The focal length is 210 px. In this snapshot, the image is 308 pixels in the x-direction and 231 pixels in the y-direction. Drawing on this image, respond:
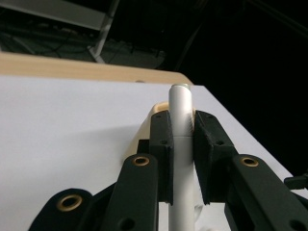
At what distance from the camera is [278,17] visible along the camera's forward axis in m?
1.104

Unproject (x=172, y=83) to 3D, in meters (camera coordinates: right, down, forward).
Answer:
(0.060, -0.102, 0.662)

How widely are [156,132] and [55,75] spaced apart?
38.9 cm

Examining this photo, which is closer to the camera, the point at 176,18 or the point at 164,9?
the point at 164,9

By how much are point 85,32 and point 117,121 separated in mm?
2017

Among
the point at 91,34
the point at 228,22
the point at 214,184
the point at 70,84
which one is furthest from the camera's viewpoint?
the point at 91,34

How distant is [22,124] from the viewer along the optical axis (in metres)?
0.285

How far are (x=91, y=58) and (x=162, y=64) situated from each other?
0.650m

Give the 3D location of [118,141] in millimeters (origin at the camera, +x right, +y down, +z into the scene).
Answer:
(-57, 42, 344)

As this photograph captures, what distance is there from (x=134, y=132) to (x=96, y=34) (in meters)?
2.080

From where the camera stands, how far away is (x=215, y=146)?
2.95 inches

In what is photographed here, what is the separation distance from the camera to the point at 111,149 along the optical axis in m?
0.324

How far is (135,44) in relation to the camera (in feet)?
8.195

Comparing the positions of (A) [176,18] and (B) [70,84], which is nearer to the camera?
(B) [70,84]

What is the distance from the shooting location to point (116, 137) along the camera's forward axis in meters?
0.347

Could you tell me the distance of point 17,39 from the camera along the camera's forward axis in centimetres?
159.0

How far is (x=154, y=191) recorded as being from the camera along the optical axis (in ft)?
0.187
